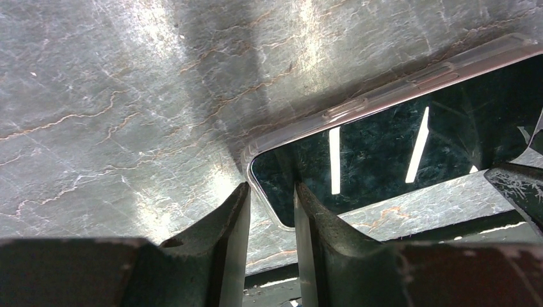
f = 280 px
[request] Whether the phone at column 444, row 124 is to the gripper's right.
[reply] Yes
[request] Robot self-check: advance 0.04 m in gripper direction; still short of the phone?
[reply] No
